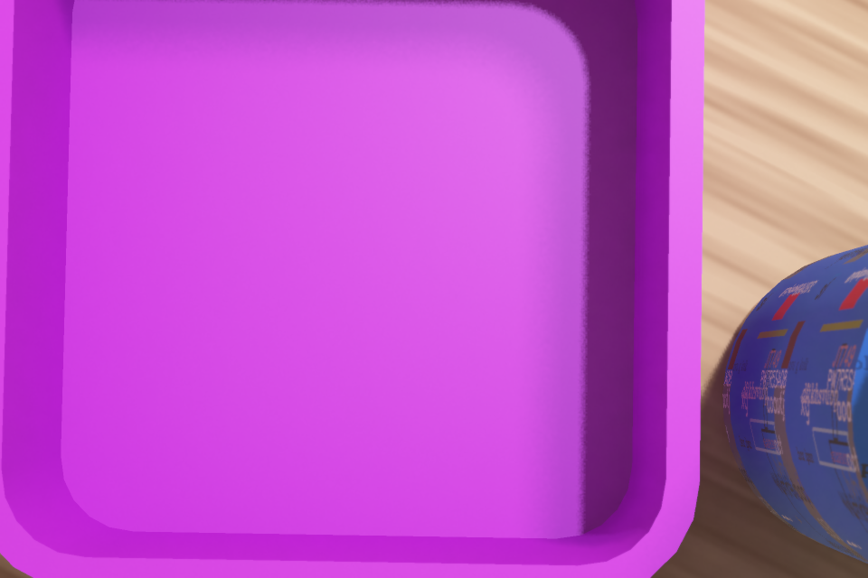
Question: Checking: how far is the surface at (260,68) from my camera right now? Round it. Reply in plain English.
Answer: About 43 cm from the camera.

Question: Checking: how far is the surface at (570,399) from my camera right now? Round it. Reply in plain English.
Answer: About 42 cm from the camera.

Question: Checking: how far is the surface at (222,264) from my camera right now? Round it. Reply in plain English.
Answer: About 42 cm from the camera.

